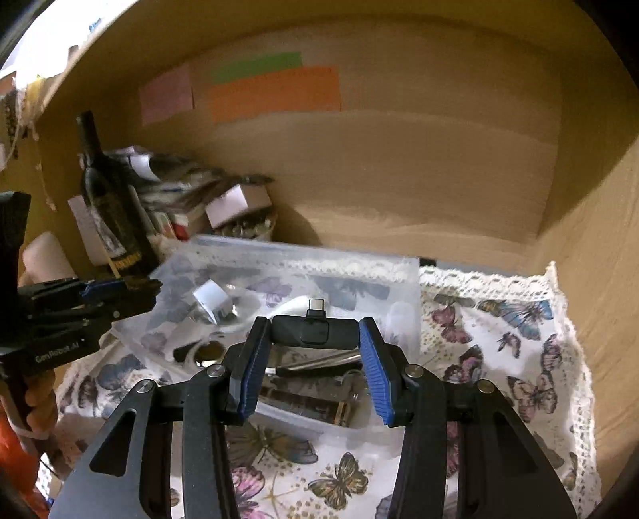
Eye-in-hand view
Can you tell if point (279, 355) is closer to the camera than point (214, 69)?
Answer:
Yes
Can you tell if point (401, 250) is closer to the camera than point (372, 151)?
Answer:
No
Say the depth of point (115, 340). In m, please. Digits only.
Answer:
0.234
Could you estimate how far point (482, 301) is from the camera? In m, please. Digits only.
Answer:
0.252
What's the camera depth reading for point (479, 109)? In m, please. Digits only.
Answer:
0.207
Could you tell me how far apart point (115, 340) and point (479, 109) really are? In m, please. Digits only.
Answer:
0.547
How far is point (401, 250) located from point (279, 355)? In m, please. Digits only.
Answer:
0.244
